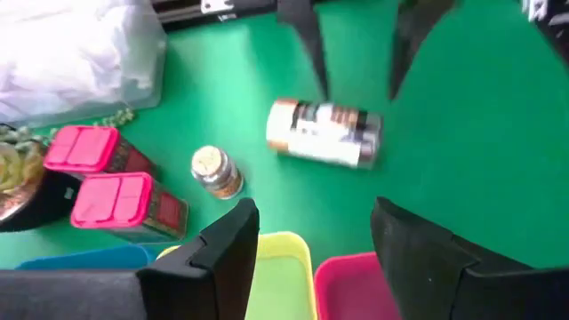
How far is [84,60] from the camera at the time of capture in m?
0.296

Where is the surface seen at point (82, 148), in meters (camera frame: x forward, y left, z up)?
(0.232, 0.167, 0.013)

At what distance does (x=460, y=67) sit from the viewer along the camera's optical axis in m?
0.348

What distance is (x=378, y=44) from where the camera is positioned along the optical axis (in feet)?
1.230

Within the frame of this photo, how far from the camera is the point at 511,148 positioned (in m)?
0.295

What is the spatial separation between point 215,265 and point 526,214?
0.313 metres

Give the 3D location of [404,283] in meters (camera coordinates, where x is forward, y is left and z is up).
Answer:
(0.080, -0.033, -0.033)

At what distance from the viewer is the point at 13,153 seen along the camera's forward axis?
244 millimetres

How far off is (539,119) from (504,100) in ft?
0.125

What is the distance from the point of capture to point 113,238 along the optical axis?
0.947 feet

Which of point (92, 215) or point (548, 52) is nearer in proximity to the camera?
point (92, 215)

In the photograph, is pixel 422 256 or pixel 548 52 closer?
pixel 422 256

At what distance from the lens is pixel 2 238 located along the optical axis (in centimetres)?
30.0

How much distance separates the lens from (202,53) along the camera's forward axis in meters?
0.399

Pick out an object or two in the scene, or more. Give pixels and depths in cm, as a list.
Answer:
- fallen jar (324, 133): 26.3 cm

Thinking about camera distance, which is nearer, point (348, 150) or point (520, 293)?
point (520, 293)

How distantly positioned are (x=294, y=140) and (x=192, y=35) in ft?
0.869

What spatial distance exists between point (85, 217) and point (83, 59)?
0.182 m
